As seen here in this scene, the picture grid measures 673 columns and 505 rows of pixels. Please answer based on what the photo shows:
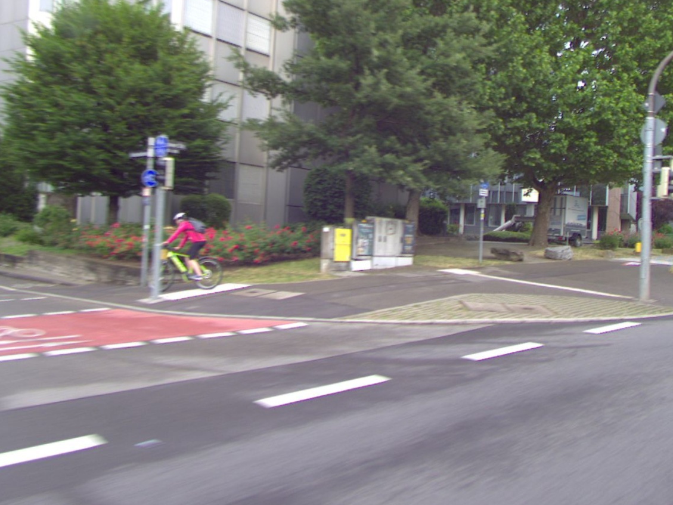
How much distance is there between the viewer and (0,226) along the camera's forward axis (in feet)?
88.3

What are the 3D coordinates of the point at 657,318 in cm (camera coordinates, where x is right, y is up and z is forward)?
(558, -110, 1036)

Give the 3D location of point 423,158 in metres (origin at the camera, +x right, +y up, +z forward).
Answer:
(2.52, 2.61, 17.03)

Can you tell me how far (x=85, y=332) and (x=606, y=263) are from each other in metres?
17.6

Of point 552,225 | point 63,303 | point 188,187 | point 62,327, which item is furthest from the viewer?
point 552,225

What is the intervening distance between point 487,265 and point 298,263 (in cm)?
587

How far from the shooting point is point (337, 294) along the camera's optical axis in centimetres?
1211

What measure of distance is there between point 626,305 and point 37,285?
49.2 feet

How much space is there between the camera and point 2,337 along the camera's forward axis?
26.9 ft

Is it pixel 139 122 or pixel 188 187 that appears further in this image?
pixel 188 187

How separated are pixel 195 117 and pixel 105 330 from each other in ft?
38.5

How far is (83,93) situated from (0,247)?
31.4 feet

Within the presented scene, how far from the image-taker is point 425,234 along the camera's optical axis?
27799 millimetres

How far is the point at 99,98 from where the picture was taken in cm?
1727

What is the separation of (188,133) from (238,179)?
745 centimetres

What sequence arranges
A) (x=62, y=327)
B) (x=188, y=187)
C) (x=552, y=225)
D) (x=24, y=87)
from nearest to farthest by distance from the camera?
1. (x=62, y=327)
2. (x=24, y=87)
3. (x=188, y=187)
4. (x=552, y=225)

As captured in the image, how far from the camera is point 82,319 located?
397 inches

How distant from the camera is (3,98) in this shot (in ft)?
57.5

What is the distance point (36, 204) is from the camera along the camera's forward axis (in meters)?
28.7

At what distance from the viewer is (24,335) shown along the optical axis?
8.40 meters

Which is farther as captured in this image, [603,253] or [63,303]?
[603,253]

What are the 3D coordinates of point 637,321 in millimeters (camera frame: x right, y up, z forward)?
(5092, -1119, 10080)

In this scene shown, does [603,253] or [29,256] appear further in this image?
[603,253]
